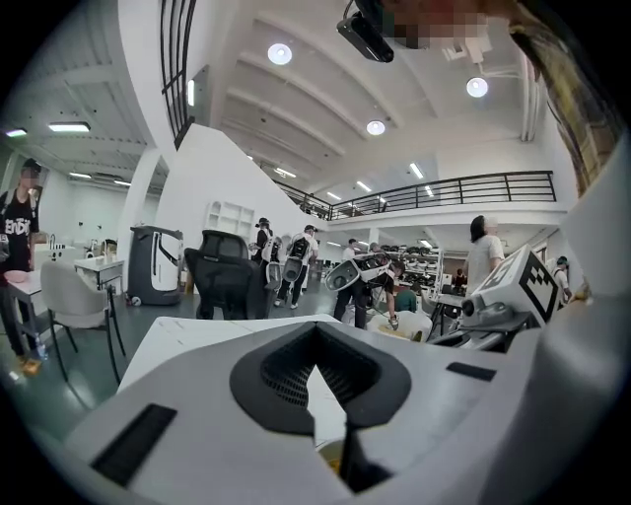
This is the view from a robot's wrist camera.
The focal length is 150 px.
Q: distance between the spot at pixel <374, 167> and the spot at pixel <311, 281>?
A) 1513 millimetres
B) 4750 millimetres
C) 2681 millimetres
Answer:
B) 4750 millimetres
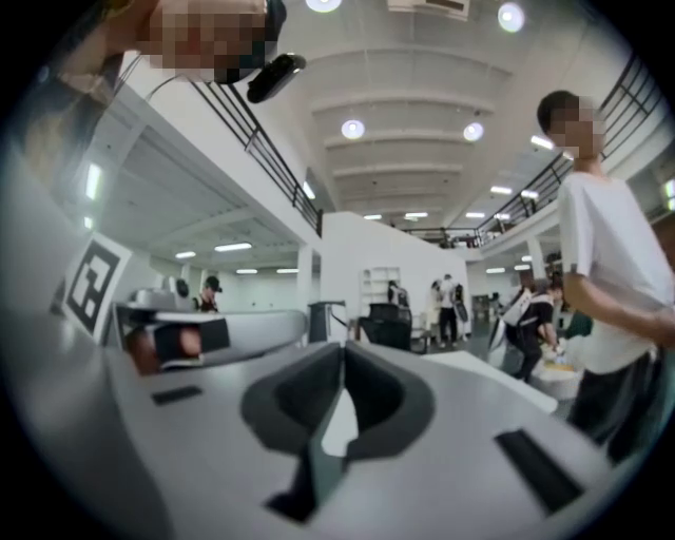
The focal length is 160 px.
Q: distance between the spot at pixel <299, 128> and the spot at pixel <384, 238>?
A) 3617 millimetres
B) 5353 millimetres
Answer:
A) 3617 millimetres
